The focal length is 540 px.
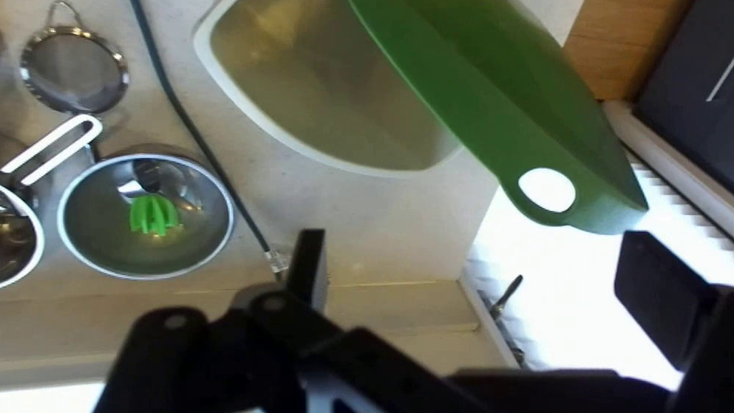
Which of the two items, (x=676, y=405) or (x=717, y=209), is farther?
(x=717, y=209)

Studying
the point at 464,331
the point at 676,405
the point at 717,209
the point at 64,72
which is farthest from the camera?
the point at 717,209

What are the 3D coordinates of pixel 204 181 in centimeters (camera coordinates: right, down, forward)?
(-19.9, -3.1, 66.3)

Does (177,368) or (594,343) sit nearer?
(177,368)

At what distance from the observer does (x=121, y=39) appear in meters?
0.57

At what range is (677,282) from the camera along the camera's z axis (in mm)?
130

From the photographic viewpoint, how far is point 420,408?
80mm

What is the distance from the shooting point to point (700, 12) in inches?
69.40

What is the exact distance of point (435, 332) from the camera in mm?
912

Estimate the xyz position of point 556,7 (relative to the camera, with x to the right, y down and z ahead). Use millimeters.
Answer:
(247, -261, 702)

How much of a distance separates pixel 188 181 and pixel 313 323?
0.60m

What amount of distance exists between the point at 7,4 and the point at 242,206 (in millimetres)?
348

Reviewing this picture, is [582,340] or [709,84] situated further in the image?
[709,84]

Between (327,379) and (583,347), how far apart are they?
1027 mm

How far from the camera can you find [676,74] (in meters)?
1.88

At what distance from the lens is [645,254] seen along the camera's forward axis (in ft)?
0.48

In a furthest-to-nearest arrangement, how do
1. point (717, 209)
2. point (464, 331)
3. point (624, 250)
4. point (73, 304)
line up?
point (717, 209), point (464, 331), point (73, 304), point (624, 250)

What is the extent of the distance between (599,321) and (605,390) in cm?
106.1

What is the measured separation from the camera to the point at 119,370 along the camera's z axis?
0.313ft

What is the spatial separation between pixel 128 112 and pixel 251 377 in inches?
23.16

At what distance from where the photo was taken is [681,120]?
6.138ft

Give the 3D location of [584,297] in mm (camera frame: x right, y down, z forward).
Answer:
(440, 184, 1103)

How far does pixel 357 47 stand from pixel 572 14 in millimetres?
332
